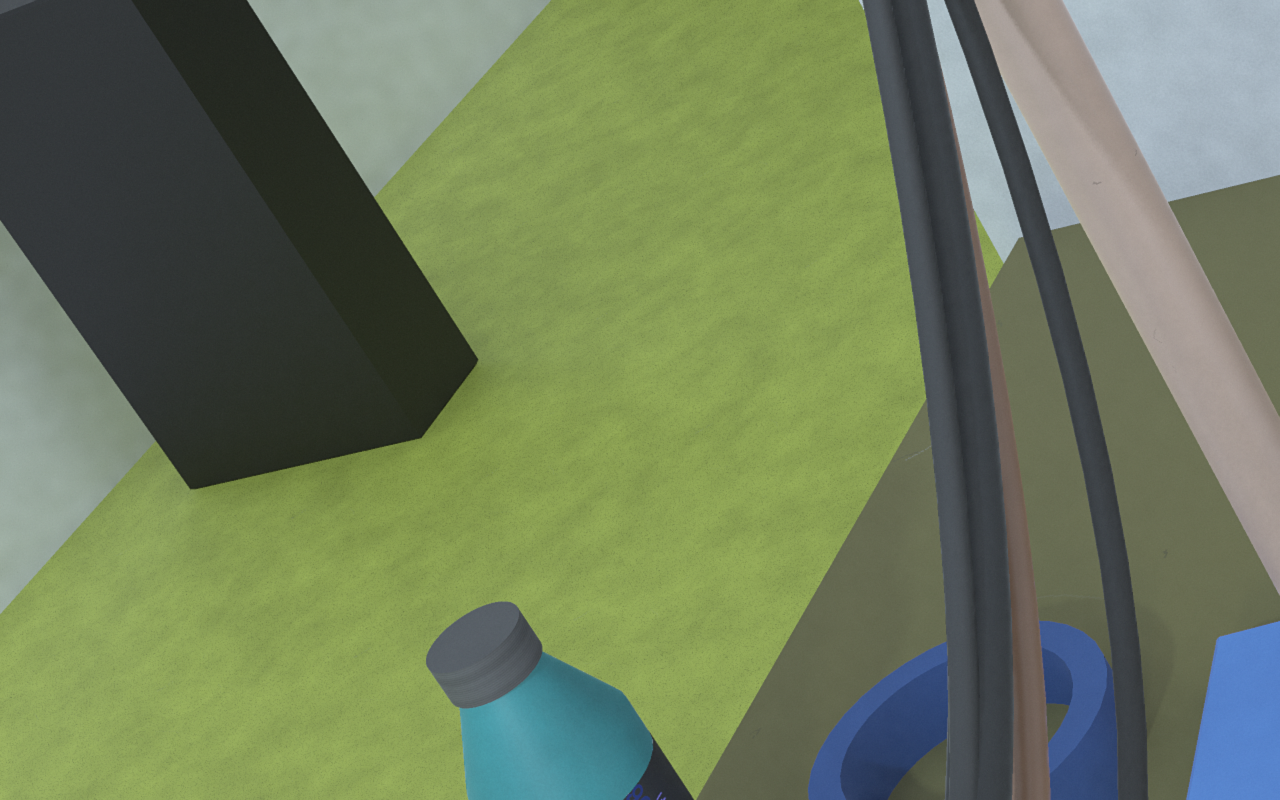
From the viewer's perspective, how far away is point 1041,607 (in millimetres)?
990

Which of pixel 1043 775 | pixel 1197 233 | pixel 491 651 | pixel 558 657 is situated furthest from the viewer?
pixel 558 657

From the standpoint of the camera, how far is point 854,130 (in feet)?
11.217

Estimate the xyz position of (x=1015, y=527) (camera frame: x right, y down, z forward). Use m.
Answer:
(0.078, 0.027, 0.648)

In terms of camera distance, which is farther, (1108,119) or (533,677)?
(533,677)

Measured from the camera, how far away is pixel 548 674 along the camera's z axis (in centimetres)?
85.9

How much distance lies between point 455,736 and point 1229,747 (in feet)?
6.302

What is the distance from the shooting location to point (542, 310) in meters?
3.453

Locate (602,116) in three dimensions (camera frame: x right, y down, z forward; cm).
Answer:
(-4.7, -35.5, 388.3)

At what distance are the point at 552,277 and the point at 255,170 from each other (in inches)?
17.68

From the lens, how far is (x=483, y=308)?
11.648 feet

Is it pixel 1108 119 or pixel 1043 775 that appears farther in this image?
pixel 1108 119

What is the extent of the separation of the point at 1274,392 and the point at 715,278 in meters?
2.260

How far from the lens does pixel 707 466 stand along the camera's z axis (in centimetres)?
292.0

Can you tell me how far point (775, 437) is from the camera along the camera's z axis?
2897 mm

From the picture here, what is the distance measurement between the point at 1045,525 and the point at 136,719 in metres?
2.193

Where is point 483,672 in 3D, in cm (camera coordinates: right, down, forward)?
(-4.3, 7.4, 84.7)

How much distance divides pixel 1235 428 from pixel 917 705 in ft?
0.650

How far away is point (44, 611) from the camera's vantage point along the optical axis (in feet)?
11.401

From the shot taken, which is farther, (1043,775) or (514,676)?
(514,676)

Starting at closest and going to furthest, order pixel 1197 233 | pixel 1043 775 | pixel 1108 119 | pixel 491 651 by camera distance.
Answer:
1. pixel 1043 775
2. pixel 1108 119
3. pixel 491 651
4. pixel 1197 233

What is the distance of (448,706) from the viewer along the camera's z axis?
278.8cm

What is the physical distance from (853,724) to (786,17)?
295.1 centimetres
